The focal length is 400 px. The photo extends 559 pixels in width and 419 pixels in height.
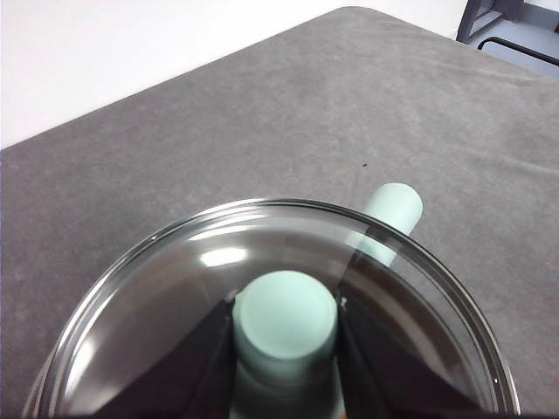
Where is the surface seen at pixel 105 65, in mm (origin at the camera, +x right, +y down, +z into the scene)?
(-208, -167, 459)

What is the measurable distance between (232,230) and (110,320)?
0.06 meters

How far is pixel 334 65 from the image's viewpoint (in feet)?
1.94

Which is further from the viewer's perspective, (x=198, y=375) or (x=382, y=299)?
(x=382, y=299)

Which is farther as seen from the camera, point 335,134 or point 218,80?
point 218,80

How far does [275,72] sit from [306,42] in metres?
0.11

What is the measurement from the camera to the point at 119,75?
47.8 centimetres

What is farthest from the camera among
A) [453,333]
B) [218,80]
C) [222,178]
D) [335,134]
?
[218,80]

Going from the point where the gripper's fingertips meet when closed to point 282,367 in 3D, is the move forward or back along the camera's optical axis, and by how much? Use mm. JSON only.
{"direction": "back", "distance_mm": 28}

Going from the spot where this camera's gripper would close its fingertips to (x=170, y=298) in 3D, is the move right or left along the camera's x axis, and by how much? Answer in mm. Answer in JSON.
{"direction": "left", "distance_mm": 49}

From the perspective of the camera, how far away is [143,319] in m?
0.16

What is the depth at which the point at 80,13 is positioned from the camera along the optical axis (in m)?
0.41

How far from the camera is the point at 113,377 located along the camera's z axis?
148 millimetres

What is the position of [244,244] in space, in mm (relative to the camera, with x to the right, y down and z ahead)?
(-18, 16, 176)

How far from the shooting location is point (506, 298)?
33.7 cm

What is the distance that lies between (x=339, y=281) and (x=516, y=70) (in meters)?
0.60

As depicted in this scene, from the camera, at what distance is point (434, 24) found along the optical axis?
1.11 metres

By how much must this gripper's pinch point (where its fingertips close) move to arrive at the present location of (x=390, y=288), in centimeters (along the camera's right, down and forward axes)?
(4.3, 0.3, 4.2)

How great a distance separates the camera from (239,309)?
0.10 meters

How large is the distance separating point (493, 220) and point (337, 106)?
9.27 inches

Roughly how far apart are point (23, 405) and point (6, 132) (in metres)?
0.29

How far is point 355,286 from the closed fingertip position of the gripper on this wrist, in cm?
5.4

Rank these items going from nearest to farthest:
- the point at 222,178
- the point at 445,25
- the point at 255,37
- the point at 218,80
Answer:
the point at 222,178 < the point at 218,80 < the point at 255,37 < the point at 445,25

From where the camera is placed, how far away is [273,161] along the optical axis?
1.432 feet

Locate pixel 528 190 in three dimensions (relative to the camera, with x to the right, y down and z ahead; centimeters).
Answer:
(26.1, -2.1, 42.8)

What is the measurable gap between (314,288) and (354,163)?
35.3 centimetres

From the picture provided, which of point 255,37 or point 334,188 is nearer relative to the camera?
point 334,188
